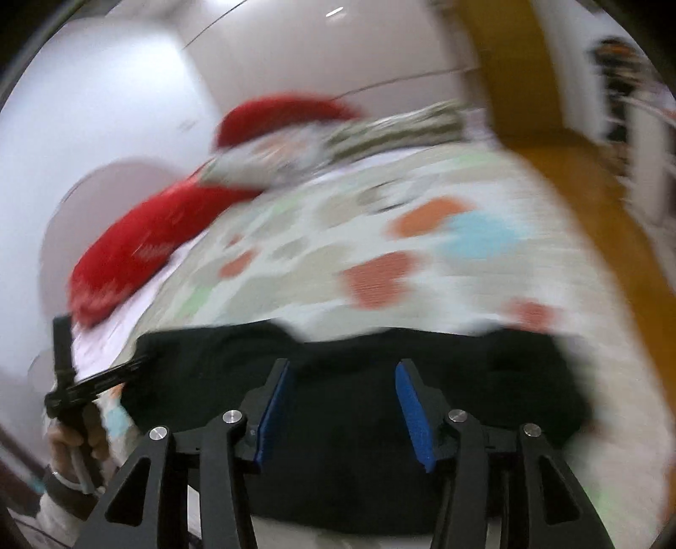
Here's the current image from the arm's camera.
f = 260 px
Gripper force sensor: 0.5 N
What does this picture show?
A black garment lies across a bed with a colorful patterned cover and several pillows, seen past a gripper in the foreground, with a hand holding another black device at the left.
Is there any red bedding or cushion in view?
Yes, there are red cushions or pillows on the bed.
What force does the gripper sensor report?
0.5 N
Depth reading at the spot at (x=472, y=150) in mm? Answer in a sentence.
The z-distance from the camera to the spot at (x=472, y=150) is 451 mm.
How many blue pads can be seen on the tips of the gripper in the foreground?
There are two blue pads.
